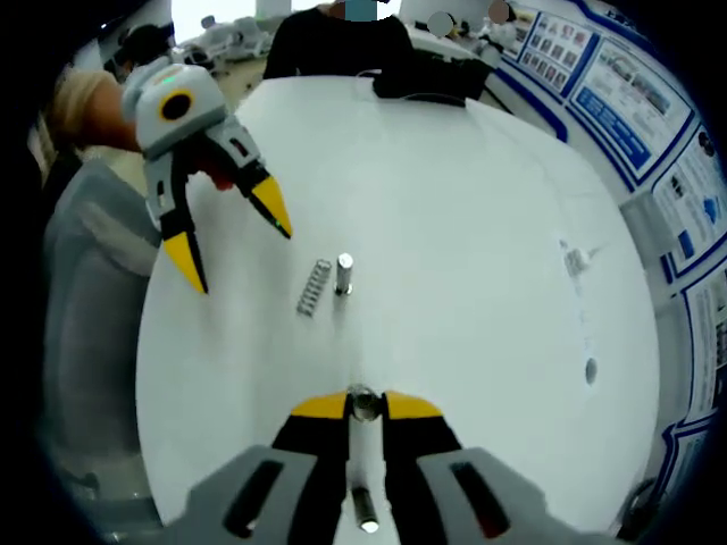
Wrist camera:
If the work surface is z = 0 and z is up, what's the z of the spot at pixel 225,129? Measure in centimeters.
11.3 centimetres
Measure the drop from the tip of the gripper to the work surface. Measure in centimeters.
7.3 centimetres
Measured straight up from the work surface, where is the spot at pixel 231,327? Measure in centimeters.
0.0 centimetres
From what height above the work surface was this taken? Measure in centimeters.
21.1 centimetres
